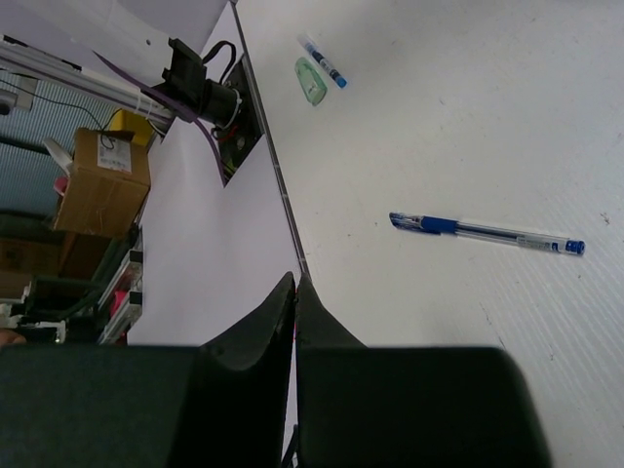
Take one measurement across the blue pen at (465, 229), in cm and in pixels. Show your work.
Real size ≈ 14.7 cm
Endpoints: (390, 219), (584, 247)
Apparent size = √((584 − 390)² + (247 − 219)²) = 196 px
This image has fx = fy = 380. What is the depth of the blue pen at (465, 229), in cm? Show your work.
Distance from the camera = focal length × real size ÷ apparent size = 380 × 14.7 ÷ 196 = 28.5 cm
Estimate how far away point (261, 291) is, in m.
0.48
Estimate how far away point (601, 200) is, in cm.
22.6
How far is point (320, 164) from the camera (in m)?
0.44
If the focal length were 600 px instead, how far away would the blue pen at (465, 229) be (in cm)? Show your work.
Distance from the camera = focal length × real size ÷ apparent size = 600 × 14.7 ÷ 196 = 45.0 cm
